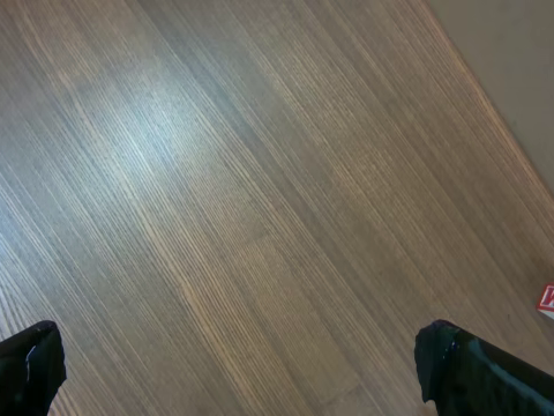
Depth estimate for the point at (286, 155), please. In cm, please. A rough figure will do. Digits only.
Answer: 37
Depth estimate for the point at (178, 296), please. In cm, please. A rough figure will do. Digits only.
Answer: 33
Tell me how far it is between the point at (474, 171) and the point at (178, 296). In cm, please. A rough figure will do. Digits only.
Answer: 33
